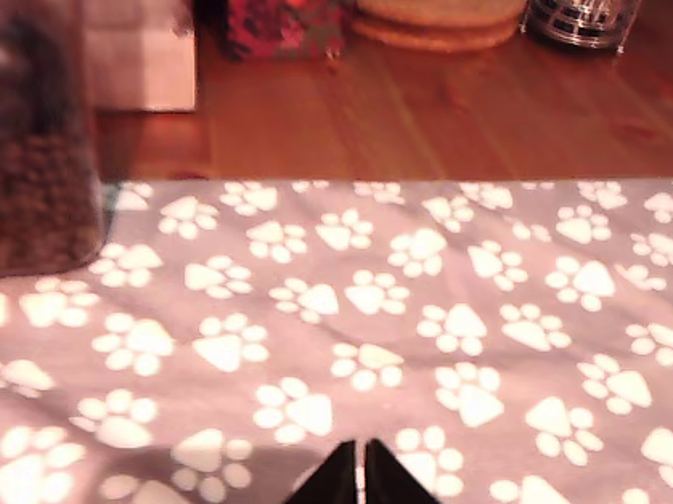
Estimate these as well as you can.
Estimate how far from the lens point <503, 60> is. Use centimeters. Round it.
60 cm

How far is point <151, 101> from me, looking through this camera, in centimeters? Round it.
47 cm

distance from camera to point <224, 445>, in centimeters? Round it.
27 cm

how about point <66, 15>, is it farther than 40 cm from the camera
no

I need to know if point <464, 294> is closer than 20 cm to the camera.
no

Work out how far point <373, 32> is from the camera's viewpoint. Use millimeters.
603 mm

